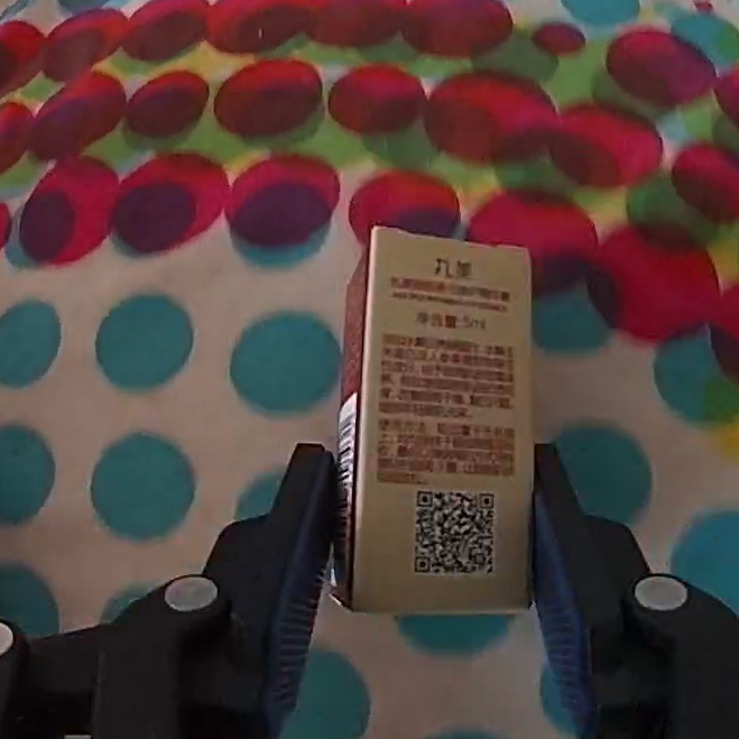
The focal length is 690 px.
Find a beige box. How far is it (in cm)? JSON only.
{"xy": [436, 422], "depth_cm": 9.9}
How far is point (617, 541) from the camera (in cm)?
8.6
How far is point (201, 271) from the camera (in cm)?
15.6
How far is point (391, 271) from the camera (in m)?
0.107
